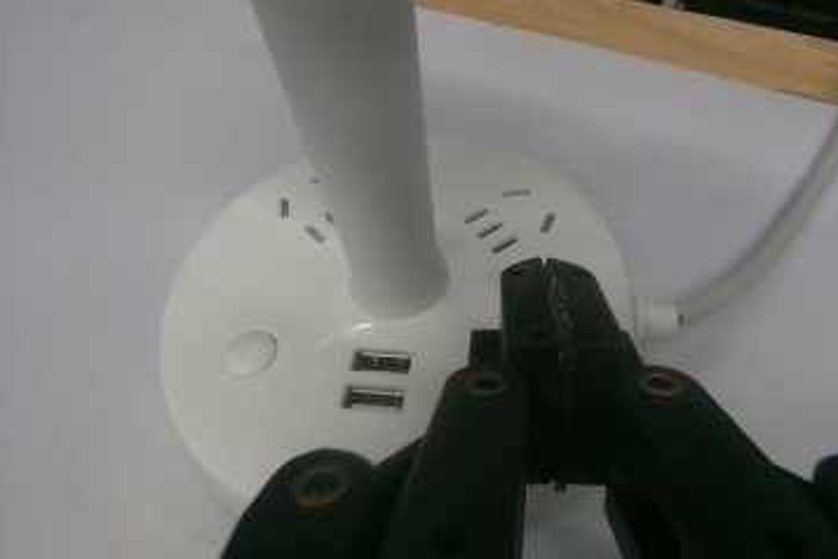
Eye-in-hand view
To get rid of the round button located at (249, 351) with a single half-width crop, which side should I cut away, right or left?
left
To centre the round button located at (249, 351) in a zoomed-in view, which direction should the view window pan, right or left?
left
